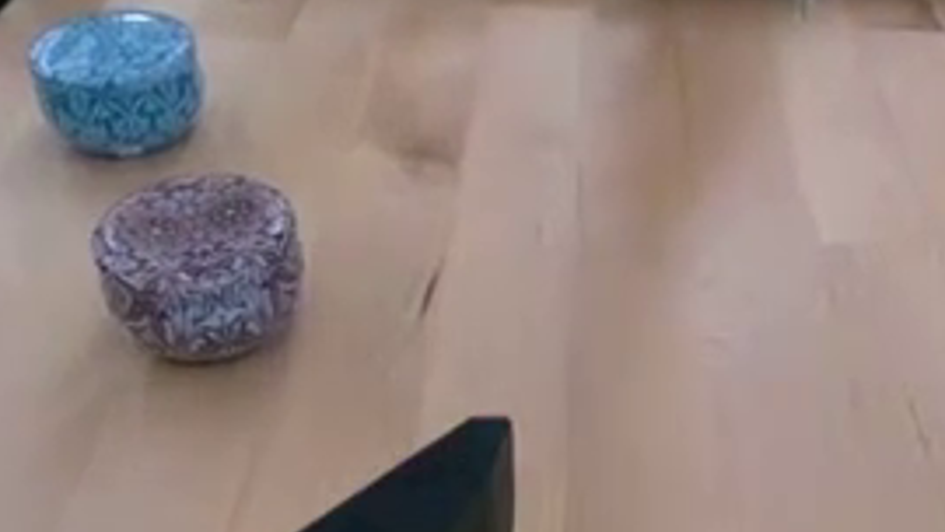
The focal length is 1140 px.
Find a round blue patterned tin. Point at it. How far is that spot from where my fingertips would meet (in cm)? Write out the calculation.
Where the fingertips would meet: pixel (752, 469), depth ~ 10.9 cm
Round blue patterned tin: pixel (113, 57), depth ~ 44.2 cm
Forward = object depth - fingertip depth = 44.2 - 10.9 = 33.3 cm
Right of the fingertips ~ -21.7 cm
Down from the fingertips ~ -10.4 cm
Total distance = sqrt(forward**2 + right**2 + down**2) = sqrt(33.3**2 + (-21.7)**2 + (-10.4)**2) = 41.1 cm
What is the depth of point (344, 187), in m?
0.449
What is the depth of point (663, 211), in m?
0.452
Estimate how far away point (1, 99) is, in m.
0.482
